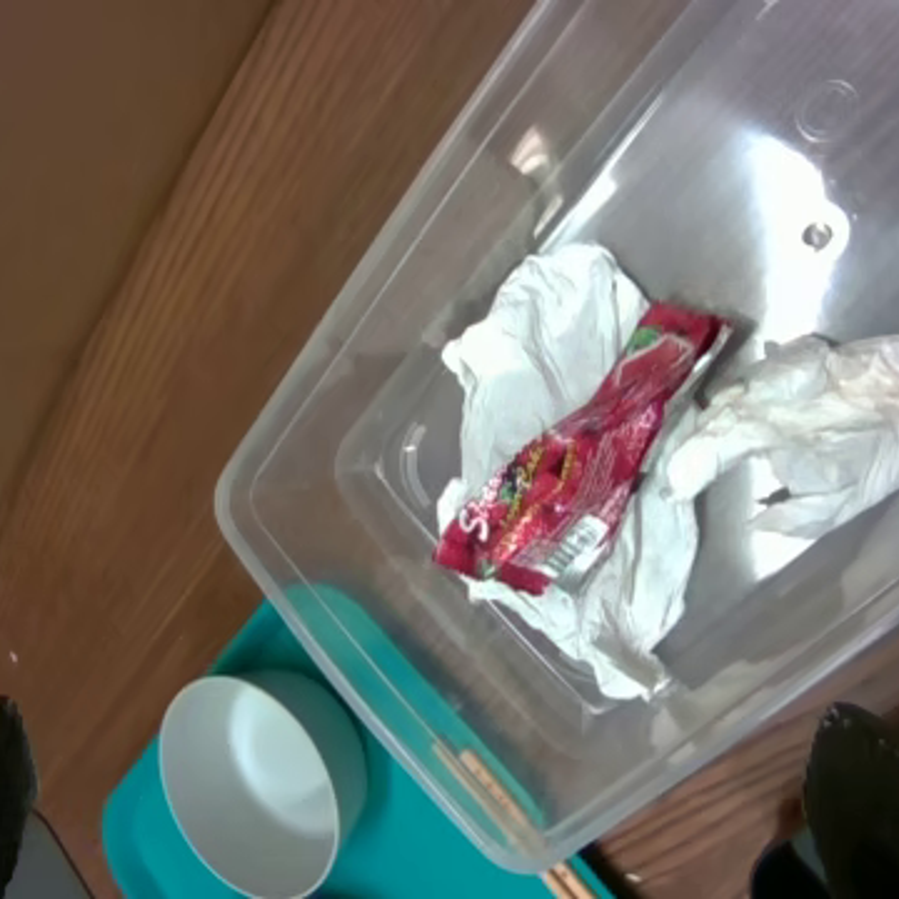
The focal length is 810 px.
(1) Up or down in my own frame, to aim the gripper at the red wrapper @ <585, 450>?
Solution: down
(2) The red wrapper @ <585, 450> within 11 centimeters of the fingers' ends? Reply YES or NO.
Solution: NO
